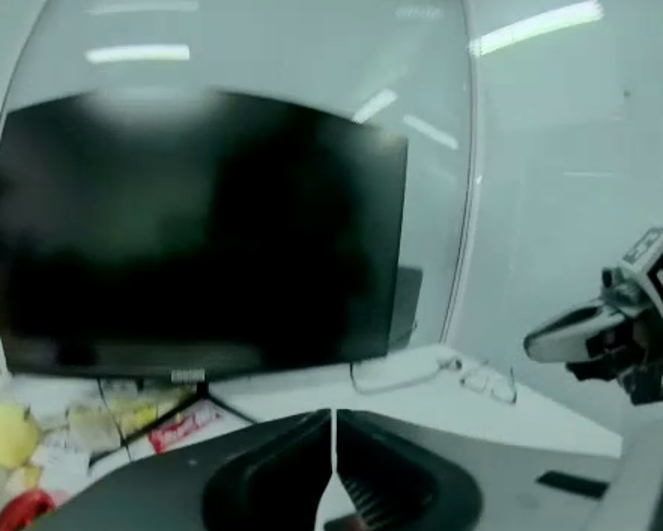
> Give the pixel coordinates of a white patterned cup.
I can't answer that: there isn't a white patterned cup in the photo.
